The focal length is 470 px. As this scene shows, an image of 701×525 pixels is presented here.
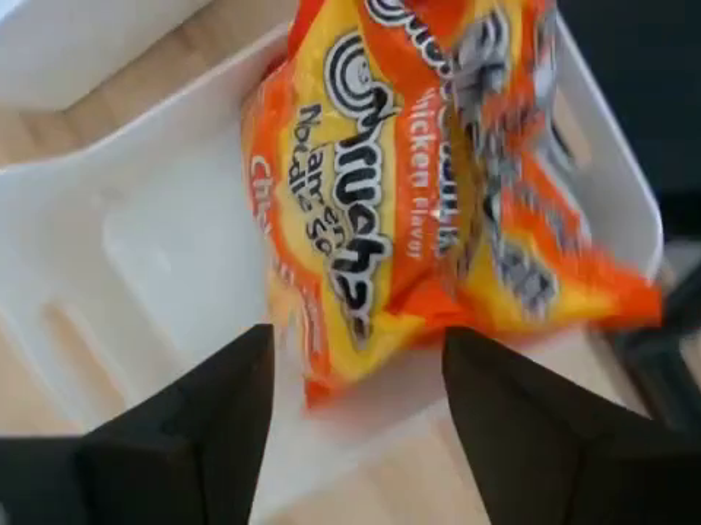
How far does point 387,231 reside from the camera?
0.120 metres

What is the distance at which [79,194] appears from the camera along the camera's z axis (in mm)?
219

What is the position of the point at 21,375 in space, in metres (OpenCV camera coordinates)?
(-0.166, 0.057, 0.225)

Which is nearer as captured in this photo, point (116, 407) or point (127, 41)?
point (127, 41)

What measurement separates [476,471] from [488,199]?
0.071m

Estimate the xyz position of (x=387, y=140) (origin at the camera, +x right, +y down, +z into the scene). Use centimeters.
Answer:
(0.9, -3.1, 12.2)

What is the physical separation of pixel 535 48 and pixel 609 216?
0.056m

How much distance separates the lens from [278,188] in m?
0.141

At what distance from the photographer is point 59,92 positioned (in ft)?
0.622

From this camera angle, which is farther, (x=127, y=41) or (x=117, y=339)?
(x=117, y=339)

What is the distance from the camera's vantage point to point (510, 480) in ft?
0.253

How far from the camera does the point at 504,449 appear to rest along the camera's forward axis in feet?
0.259

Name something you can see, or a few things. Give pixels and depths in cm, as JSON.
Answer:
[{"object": "orange Maruchan packet", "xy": [430, 204], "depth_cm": 11.9}]

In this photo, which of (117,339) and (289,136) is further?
(117,339)

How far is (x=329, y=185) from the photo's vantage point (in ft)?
0.416

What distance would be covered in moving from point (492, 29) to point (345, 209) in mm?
59

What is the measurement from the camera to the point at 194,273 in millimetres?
224

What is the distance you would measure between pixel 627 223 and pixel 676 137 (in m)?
0.118
